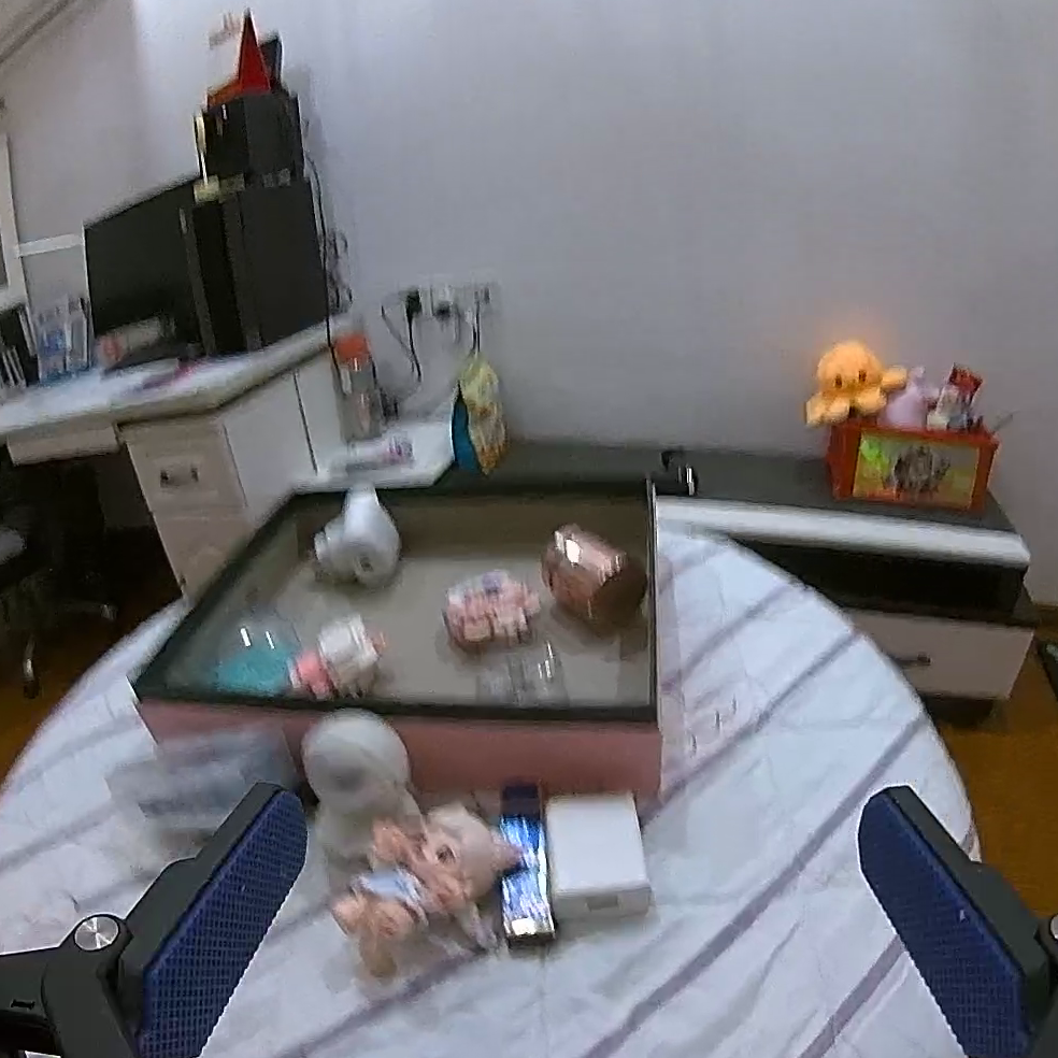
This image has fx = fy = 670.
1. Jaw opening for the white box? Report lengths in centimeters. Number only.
3.8
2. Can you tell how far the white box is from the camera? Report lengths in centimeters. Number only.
24.6
